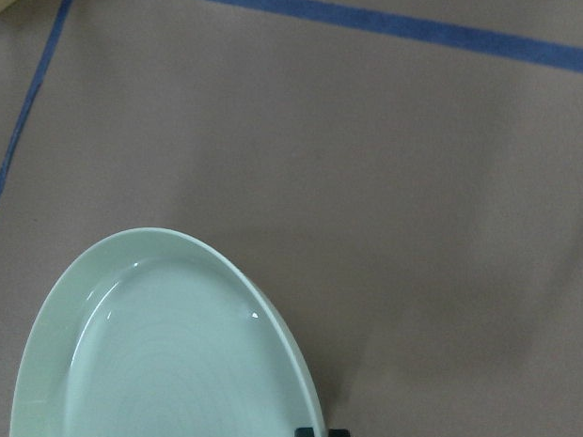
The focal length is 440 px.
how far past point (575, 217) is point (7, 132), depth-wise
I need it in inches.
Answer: about 5.0 inches
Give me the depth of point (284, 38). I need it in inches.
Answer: about 8.6 inches
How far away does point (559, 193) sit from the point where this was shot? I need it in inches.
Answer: about 6.5 inches
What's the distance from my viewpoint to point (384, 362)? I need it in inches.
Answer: about 7.3 inches
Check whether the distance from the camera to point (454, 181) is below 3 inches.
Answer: no
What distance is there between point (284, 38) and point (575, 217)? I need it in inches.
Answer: about 6.0 inches
